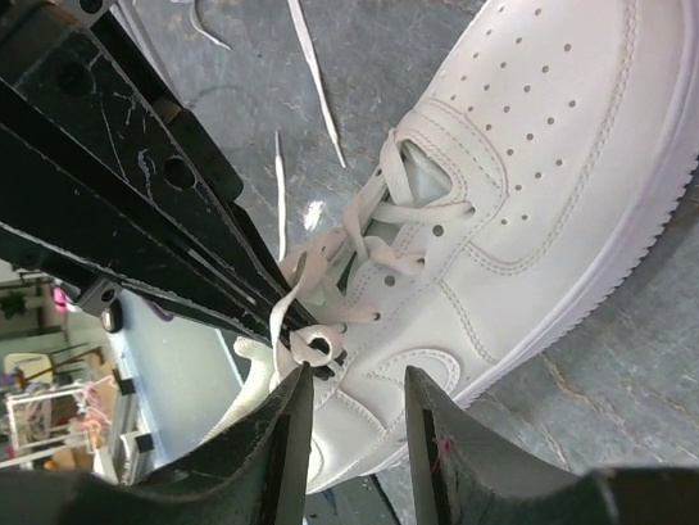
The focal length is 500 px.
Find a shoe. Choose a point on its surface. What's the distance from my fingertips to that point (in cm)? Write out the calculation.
Where the fingertips would meet: pixel (359, 379), depth ≈ 14.9 cm
Shoe: pixel (531, 176), depth ≈ 15.8 cm
Ahead = object depth - fingertip depth = 15.8 - 14.9 = 0.9 cm
Right of the fingertips ≈ 5.4 cm
Down from the fingertips ≈ -6.3 cm
Straight-line distance = √(ahead² + right² + down²) = √(0.9² + 5.4² + (-6.3)²) = 8.3 cm
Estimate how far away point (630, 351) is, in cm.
19.8
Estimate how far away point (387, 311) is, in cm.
18.9
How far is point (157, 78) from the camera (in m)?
0.160
